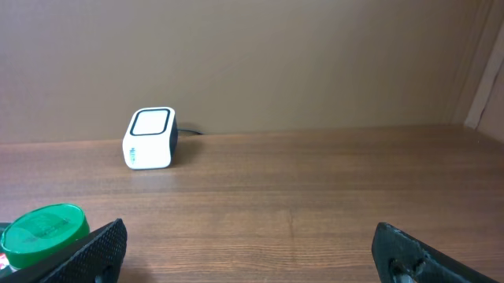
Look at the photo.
### From this vantage point, how far off is the green container at (50, 227) in centimetres? Digits only.
24.8

### how far left-right is the green container at (50, 227) relative to the hand
(in centimetres) Digits only. Count right as positive.
-19.6

